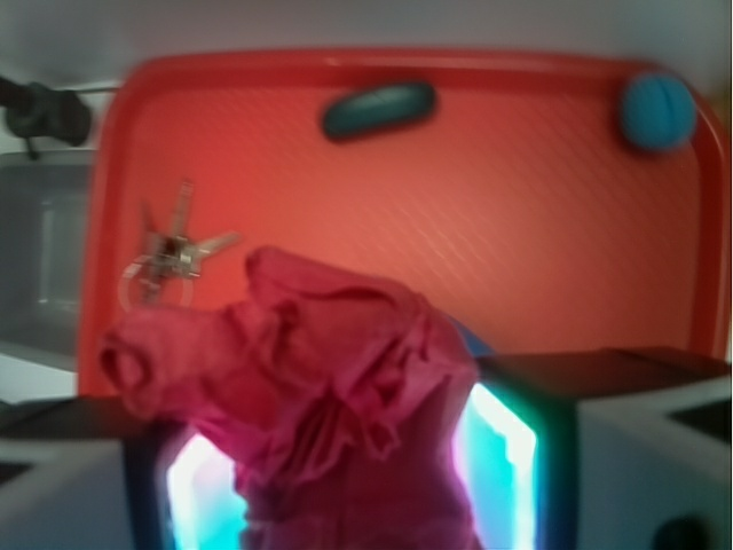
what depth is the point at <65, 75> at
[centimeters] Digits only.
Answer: 27.5
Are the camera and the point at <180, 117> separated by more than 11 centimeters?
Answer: Yes
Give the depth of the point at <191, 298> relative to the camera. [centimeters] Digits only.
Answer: 26.0
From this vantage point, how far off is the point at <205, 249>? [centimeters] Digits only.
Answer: 25.6
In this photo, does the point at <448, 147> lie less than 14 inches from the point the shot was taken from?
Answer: Yes
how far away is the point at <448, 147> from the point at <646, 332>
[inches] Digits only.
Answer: 6.2
